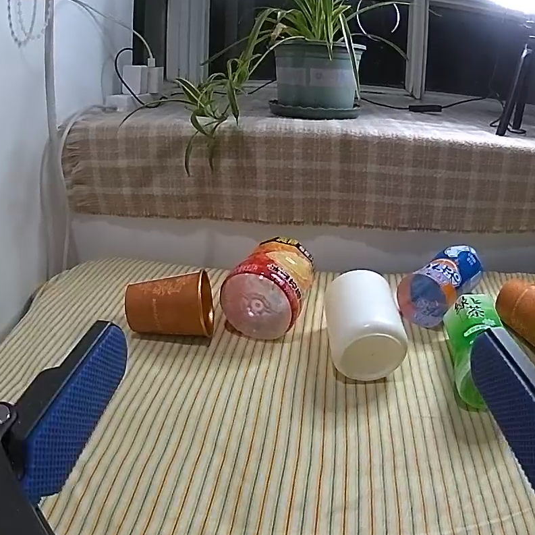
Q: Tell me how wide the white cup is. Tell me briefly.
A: About 2.6 in, judging by the image.
